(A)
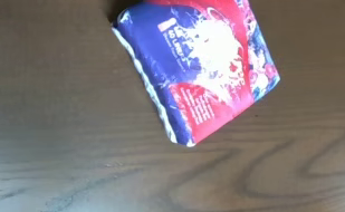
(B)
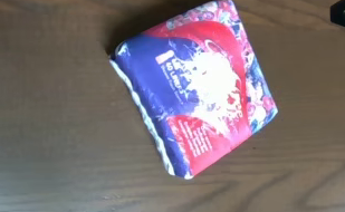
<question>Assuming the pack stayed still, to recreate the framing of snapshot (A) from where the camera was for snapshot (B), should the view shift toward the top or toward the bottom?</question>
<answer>toward the bottom</answer>
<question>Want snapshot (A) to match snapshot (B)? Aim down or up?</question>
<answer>up</answer>
